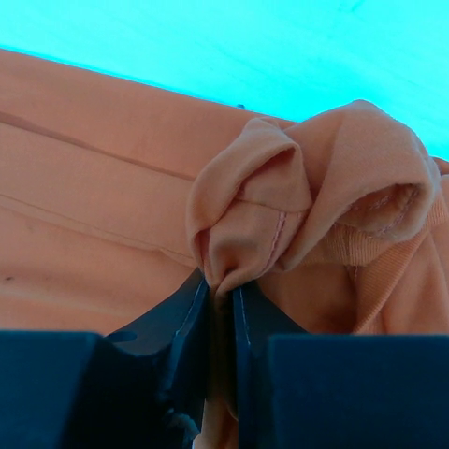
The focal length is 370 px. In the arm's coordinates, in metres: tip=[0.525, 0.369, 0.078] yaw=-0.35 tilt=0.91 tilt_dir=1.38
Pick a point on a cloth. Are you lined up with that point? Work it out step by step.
Cloth: pixel (91, 186)
Where the gripper would land if lowered straight down: (224, 270)
Offset right in the image ~ -0.088 m
Offset up in the image ~ 0.041 m
Image right, in the arm's axes = (cos(yaw), sin(yaw)) = (cos(-0.35), sin(-0.35)) = (0.939, -0.343)
Image up, in the arm's axes = (-sin(yaw), cos(yaw)) = (0.343, 0.939)
Move = offset right * image right + offset up * image up = -0.088 * (0.939, -0.343) + 0.041 * (0.343, 0.939) = (-0.069, 0.069) m
New position = tip + move = (0.525, 0.369) + (-0.069, 0.069) = (0.456, 0.438) m
Length of the move = sqrt((-0.069)**2 + 0.069**2) = 0.098 m
Lined up (within 0.02 m)? 0.098 >= 0.02, so no
